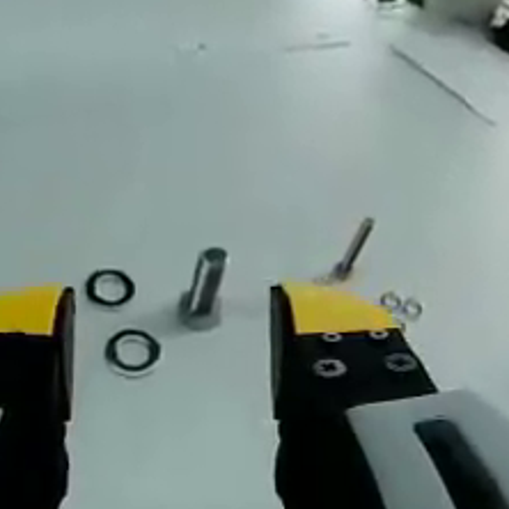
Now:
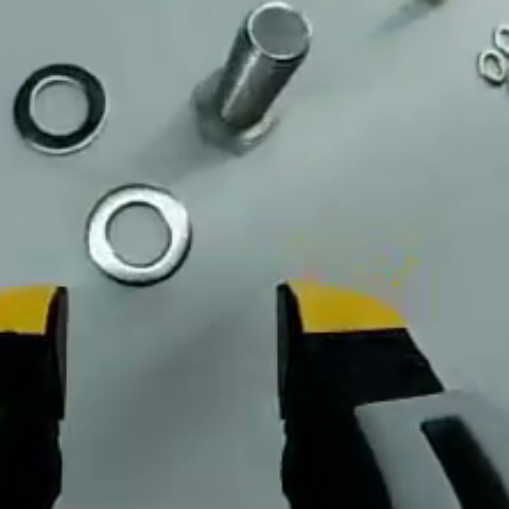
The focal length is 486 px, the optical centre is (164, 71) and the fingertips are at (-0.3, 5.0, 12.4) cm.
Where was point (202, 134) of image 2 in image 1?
[181, 317]
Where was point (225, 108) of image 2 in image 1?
[193, 304]
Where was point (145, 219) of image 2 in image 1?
[140, 347]
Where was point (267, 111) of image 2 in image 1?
[211, 306]
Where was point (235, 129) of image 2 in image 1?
[197, 315]
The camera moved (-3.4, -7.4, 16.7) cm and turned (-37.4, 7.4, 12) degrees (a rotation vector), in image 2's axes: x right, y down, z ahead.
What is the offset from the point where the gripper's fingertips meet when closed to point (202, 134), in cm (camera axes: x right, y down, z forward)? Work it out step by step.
Same point in image 1: (181, 317)
Lens distortion: too large to triangulate
Depth ~ 18.1 cm
Right of the camera = (x - centre x) * depth / focal length = (202 - 164) * 18.1 / 486 = 1.4 cm
Down from the camera = (y - centre y) * depth / focal length = (134 - 71) * 18.1 / 486 = 2.3 cm
From the fingertips = (right, down, depth) - fingertips = (1.4, 2.3, 18.1) - (-0.3, 5.0, 12.4) = (1.7, -2.7, 5.7) cm
Is that point where the fingertips would close? no
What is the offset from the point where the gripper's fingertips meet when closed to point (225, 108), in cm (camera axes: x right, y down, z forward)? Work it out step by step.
Same point in image 1: (193, 304)
Lens distortion: too large to triangulate
Depth ~ 16.1 cm
Right of the camera = (x - centre x) * depth / focal length = (225 - 164) * 16.1 / 486 = 2.0 cm
Down from the camera = (y - centre y) * depth / focal length = (108 - 71) * 16.1 / 486 = 1.2 cm
From the fingertips = (right, down, depth) - fingertips = (2.0, 1.2, 16.1) - (-0.3, 5.0, 12.4) = (2.3, -3.8, 3.7) cm
Is that point where the fingertips would close? no
